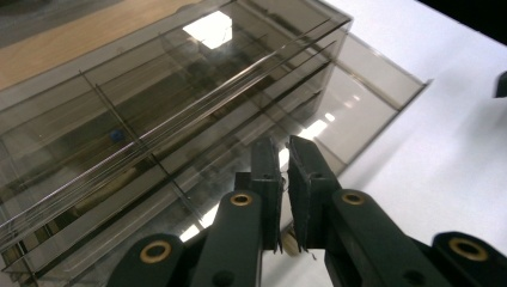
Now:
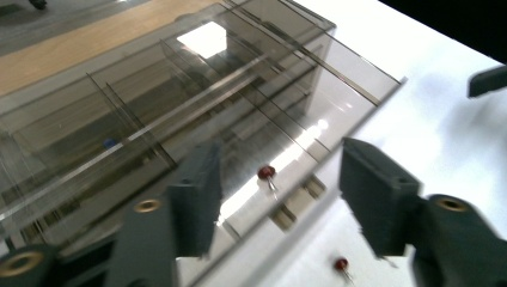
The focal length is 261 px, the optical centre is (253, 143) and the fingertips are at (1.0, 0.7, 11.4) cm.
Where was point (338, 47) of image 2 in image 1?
[353, 42]
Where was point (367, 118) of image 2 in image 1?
[388, 125]
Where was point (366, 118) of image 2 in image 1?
[387, 125]
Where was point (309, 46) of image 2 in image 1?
[321, 41]
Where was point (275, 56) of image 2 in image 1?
[285, 53]
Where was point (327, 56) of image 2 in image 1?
[340, 52]
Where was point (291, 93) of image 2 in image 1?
[301, 92]
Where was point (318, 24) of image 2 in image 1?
[333, 17]
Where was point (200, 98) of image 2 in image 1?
[201, 101]
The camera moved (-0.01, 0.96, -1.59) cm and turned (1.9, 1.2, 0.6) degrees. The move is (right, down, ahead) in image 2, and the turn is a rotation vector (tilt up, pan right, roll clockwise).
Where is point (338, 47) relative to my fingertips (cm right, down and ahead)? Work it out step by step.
Match in image 1: (353, 42)
Lens distortion: small
Corrected for the turn = (353, 42) rotated by (-1.9, -1.2, -0.6) degrees = (345, 52)
Parallax in x = 345 − 338 = 7 px, too small to triangulate
Depth ≈ 19.2 cm
Right of the camera = (x − centre x) × depth ÷ focal length = (338 − 253) × 19.2 ÷ 261 = 6.3 cm
Down from the camera = (y − centre y) × depth ÷ focal length = (47 − 143) × 19.2 ÷ 261 = -7.1 cm
Offset = (right, down, depth) − fingertips = (6.3, -7.1, 19.2) − (1.0, 0.7, 11.4) = (5.3, -7.8, 7.8) cm
Between the fingers? no
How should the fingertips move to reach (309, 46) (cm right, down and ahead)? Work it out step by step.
Match in image 1: (321, 41)
Lens distortion: small
Corrected for the turn = (321, 41) rotated by (-1.9, -1.2, -0.6) degrees = (313, 51)
Parallax in y = 51 − 46 = 5 px, too small to triangulate
Depth ≈ 18.7 cm
Right of the camera ≈ 4.0 cm
Down from the camera ≈ -7.1 cm
Offset = (right, down, depth) − fingertips = (4.0, -7.1, 18.7) − (1.0, 0.7, 11.4) = (3.0, -7.8, 7.3) cm
Between the fingers? no
